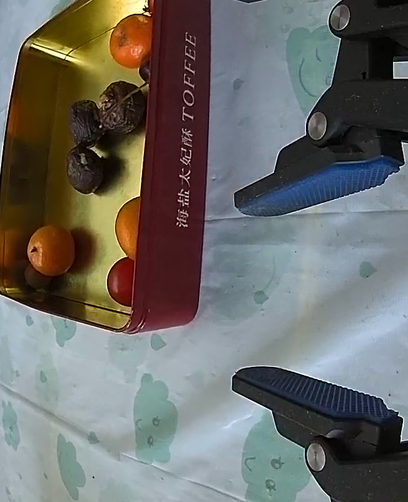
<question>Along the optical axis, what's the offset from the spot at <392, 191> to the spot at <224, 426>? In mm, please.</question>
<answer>46 mm</answer>
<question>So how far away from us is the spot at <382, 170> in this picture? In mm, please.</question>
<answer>77 mm</answer>
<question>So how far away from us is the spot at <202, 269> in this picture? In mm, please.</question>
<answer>228 mm</answer>
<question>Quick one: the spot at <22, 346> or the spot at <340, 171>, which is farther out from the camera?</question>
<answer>The spot at <22, 346></answer>
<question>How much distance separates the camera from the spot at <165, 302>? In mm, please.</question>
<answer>205 mm</answer>
